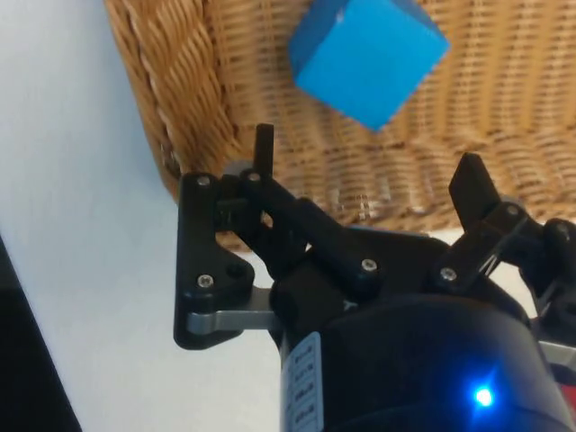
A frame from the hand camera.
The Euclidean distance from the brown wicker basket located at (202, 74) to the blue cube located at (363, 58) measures 3 in.
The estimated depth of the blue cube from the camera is 9 in.
